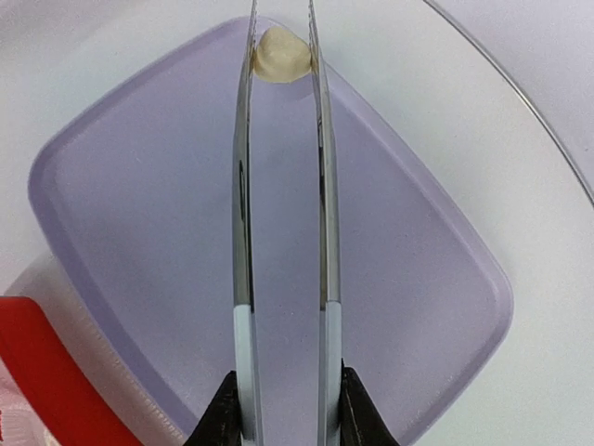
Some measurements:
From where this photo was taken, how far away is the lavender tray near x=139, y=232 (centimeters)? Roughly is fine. The lavender tray near x=139, y=232 has a depth from the camera of 18 cm.
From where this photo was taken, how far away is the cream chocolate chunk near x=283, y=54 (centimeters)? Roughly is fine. The cream chocolate chunk near x=283, y=54 has a depth from the camera of 15 cm.
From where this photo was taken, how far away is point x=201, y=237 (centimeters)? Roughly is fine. Point x=201, y=237 has a depth from the camera of 18 cm.
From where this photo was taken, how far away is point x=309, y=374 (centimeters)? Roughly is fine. Point x=309, y=374 has a depth from the camera of 17 cm.
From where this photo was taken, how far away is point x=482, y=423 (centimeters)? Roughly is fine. Point x=482, y=423 has a depth from the camera of 18 cm.
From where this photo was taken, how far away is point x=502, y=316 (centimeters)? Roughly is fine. Point x=502, y=316 has a depth from the camera of 19 cm.
